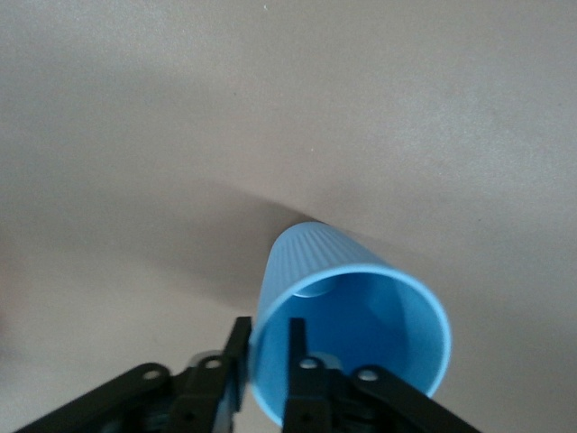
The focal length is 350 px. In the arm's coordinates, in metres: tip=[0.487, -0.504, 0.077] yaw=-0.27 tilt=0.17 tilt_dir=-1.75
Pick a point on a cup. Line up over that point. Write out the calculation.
Cup: pixel (367, 313)
Where the gripper would land: (269, 352)
Error right in the image ≈ 0.056 m
Error up in the image ≈ -0.003 m
Image right, in the arm's axes = (cos(yaw), sin(yaw)) = (cos(-0.27), sin(-0.27)) = (0.964, -0.267)
Image up, in the arm's axes = (-sin(yaw), cos(yaw)) = (0.267, 0.964)
Move = error right × image right + error up × image up = 0.056 × (0.964, -0.267) + (-0.003) × (0.267, 0.964) = (0.053, -0.018) m
Goal = tip + move = (0.487, -0.504) + (0.053, -0.018) = (0.540, -0.522) m
Length of the move = √(0.053² + (-0.018)²) = 0.056 m
Lined up before moving (within 0.02 m)? 0.056 ≥ 0.02, so no
